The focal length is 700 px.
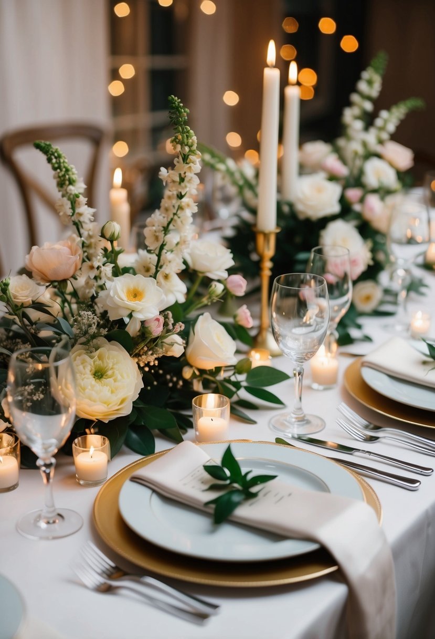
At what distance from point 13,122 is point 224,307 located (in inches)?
81.4

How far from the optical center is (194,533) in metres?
0.77

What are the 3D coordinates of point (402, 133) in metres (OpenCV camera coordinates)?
(1.20, -1.21, 4.55)

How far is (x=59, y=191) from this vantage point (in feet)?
3.43

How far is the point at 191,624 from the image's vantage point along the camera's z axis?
68 centimetres

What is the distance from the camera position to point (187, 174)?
1005 millimetres

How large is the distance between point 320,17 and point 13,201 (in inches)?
111

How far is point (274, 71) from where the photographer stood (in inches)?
48.5

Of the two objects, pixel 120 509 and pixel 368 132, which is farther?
pixel 368 132

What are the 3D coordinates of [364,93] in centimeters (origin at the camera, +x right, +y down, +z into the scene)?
(39, -59, 184)

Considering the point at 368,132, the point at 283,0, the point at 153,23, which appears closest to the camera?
the point at 368,132

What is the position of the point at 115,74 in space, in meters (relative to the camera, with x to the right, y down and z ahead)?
(-0.56, -1.34, 3.84)

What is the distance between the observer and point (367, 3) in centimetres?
457

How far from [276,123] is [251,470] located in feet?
2.26

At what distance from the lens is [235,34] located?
452 centimetres

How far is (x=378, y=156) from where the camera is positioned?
6.08 feet

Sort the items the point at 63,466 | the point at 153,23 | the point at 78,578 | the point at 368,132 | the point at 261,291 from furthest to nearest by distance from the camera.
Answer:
the point at 153,23 > the point at 368,132 > the point at 261,291 > the point at 63,466 > the point at 78,578

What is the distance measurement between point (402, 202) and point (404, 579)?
39.7 inches

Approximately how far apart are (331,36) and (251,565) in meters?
4.76

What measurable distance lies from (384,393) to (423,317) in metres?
0.40

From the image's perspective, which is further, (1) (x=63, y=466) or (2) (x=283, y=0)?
(2) (x=283, y=0)

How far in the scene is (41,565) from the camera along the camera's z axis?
2.49ft

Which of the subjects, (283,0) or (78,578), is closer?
(78,578)
